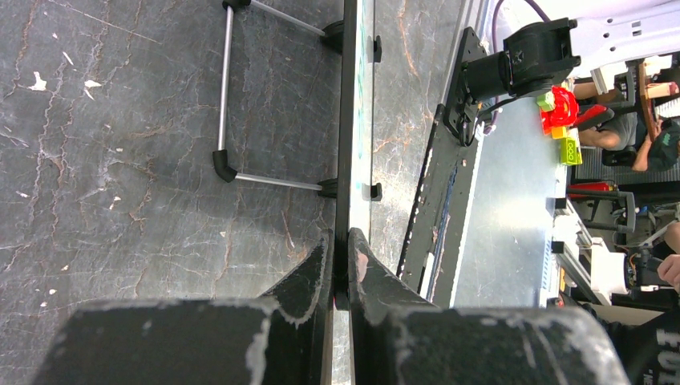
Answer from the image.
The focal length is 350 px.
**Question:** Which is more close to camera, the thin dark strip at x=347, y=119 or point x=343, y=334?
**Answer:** point x=343, y=334

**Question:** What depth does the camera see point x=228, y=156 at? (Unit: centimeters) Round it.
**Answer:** 27 centimeters

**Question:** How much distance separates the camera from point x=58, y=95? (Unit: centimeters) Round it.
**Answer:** 20 centimeters

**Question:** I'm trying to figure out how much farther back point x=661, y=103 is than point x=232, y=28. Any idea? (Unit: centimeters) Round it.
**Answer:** 263 centimeters

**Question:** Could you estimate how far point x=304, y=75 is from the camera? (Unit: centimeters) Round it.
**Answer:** 33 centimeters

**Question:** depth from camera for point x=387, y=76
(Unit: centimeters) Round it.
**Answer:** 42 centimeters

